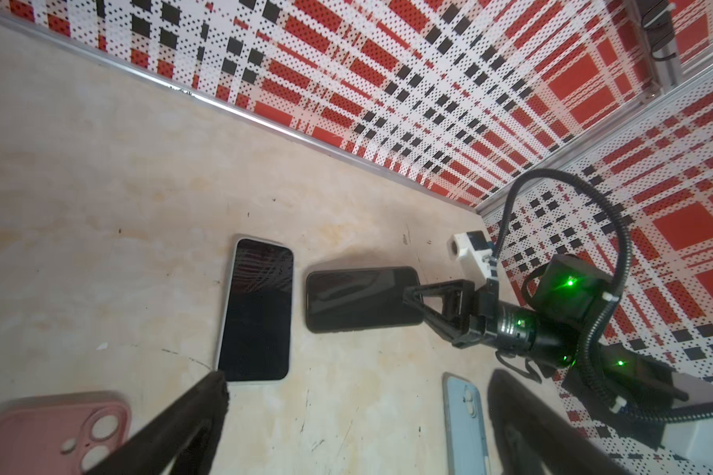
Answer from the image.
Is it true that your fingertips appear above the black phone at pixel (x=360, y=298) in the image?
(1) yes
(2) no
2

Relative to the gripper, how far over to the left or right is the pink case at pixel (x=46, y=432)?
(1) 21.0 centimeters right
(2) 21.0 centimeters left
2

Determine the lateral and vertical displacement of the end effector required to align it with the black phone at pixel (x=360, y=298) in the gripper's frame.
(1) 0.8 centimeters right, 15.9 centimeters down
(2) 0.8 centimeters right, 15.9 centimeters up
1

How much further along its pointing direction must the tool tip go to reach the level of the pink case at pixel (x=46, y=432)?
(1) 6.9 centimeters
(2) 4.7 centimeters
2

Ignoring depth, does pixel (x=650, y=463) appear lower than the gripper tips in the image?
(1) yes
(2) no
1

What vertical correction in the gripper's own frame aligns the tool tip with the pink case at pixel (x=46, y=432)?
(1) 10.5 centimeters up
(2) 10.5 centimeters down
2

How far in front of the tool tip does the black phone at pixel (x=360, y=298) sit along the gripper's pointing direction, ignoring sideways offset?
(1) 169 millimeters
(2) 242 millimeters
2

